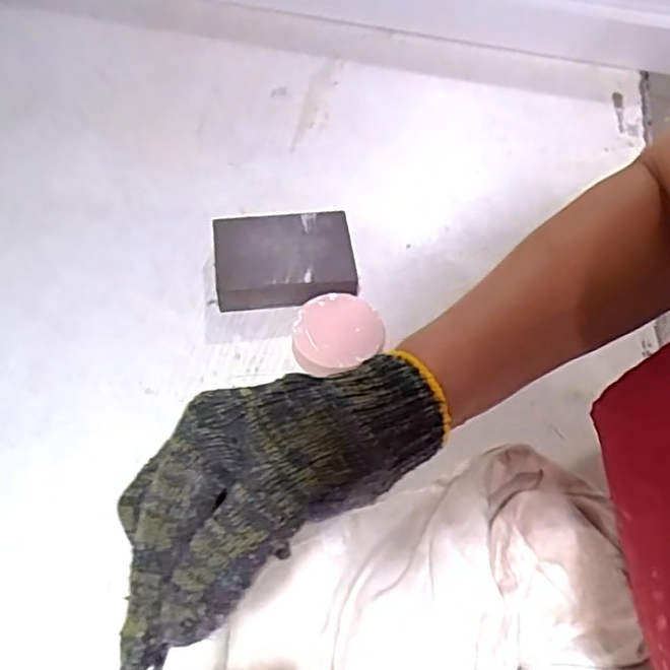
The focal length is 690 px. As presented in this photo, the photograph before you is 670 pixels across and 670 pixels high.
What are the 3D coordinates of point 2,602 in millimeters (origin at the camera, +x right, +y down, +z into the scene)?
(-181, 146, 376)

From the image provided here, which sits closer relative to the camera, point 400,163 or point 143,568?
point 143,568

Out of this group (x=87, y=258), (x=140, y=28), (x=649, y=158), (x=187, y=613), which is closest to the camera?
(x=187, y=613)

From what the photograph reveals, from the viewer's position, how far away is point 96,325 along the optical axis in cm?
49.7

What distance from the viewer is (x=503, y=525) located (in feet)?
1.098

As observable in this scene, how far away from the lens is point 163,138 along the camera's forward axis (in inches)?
24.65

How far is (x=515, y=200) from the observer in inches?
22.50

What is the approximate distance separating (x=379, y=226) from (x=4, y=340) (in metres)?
0.294

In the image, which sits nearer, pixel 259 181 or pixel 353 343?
pixel 353 343

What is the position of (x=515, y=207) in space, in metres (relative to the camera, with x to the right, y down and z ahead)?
(0.148, -0.105, 0.567)

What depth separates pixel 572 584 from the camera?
33.7 cm

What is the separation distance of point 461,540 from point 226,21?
642mm

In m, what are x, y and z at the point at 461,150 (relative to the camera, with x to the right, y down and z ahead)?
(0.112, -0.163, 0.609)

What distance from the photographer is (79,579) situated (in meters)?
0.384

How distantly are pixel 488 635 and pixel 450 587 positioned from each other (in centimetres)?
2.6

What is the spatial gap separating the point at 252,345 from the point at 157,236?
0.487ft

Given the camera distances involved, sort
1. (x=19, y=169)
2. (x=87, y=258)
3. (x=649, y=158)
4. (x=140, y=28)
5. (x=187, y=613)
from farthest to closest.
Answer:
(x=140, y=28) → (x=19, y=169) → (x=87, y=258) → (x=649, y=158) → (x=187, y=613)

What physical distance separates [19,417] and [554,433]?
1.144 ft

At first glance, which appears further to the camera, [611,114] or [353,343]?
[611,114]

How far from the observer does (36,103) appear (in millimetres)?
640

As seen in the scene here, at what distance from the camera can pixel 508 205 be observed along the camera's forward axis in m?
0.569

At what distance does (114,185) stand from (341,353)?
27.5cm

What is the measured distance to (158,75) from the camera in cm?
68.7
